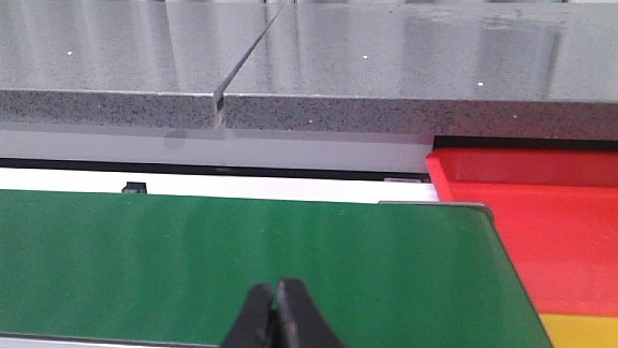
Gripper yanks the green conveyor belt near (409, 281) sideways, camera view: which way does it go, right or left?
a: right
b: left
b

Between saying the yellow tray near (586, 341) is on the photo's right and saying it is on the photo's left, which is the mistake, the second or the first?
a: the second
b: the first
a

